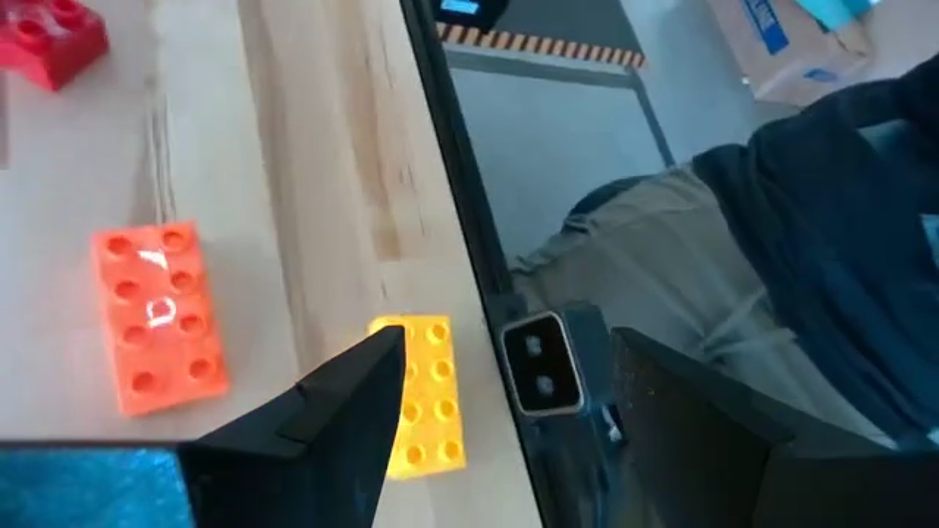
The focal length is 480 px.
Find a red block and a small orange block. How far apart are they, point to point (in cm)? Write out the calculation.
Red block: pixel (53, 37), depth ≈ 17.9 cm
Small orange block: pixel (162, 330), depth ≈ 16.1 cm
Difference across the image ≈ 12.1 cm
Depth difference = 17.9 - 16.1 = 1.8 cm
Straight-line distance = √(difference across the image² + depth difference²) = √(12.1² + 1.8²) = 12.2 cm
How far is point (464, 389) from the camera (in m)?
0.227
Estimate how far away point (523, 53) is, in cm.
159.1
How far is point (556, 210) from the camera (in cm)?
145.1
